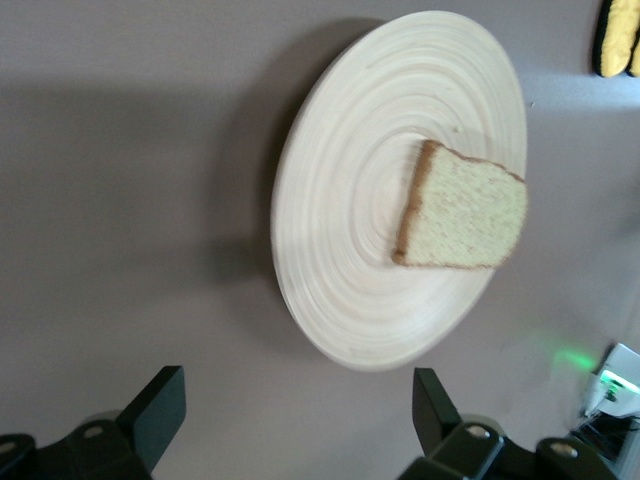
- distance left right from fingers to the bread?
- Right by 5.9 inches
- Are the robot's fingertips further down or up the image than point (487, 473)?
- Up
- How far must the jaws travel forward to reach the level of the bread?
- 8.8 inches
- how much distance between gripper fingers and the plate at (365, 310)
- 7.9 inches
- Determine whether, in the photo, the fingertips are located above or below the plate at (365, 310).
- Below
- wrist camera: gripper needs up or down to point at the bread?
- Up
